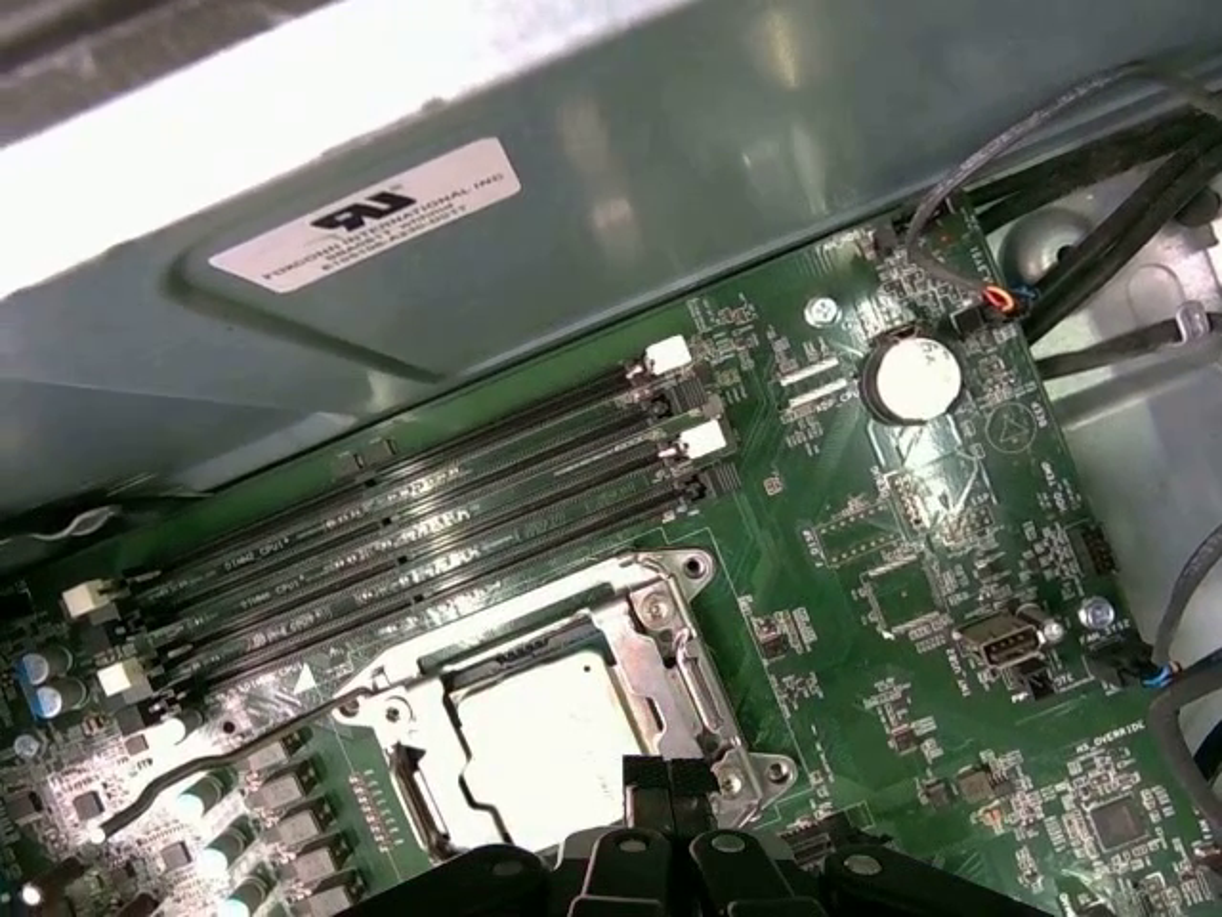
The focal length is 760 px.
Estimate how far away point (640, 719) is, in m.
0.183
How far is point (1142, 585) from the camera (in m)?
0.199
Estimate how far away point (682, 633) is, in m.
0.183
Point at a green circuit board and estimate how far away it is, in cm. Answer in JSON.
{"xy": [871, 543], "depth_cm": 18.7}
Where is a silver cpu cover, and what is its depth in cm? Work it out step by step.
Pixel: (506, 715)
Opposite edges: (401, 800), (717, 674)
Size in pixels = √((717 − 401)² + (800 − 674)²) = 340 px
Actual size ≈ 8.3 cm
Distance = focal length × actual size / size in pixels = 760 × 8.3 / 340 = 18.6 cm
